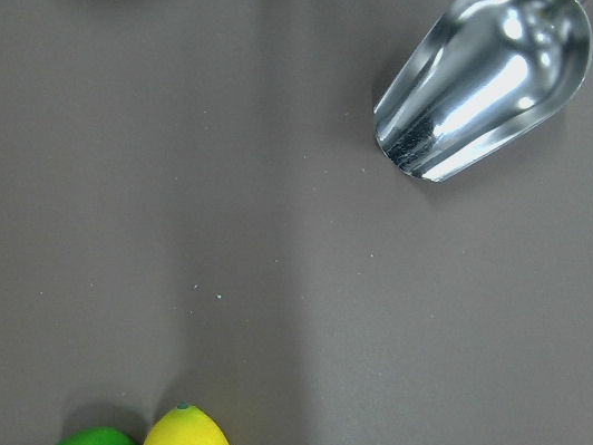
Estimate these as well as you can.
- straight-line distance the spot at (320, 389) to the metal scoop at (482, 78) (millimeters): 247
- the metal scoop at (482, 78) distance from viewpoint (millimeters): 339
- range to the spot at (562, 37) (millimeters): 325
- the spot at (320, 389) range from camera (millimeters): 383
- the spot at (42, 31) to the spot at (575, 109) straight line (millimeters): 398
